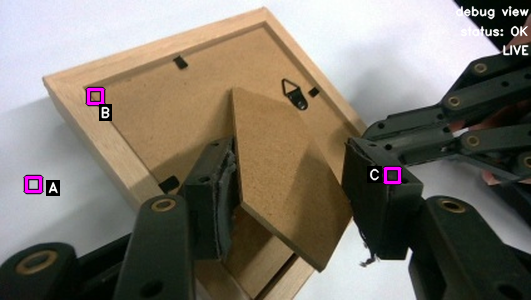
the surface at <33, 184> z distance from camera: 10.9 cm
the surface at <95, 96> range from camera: 10.5 cm
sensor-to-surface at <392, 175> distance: 6.9 cm
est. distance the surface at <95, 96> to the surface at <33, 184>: 4.4 cm
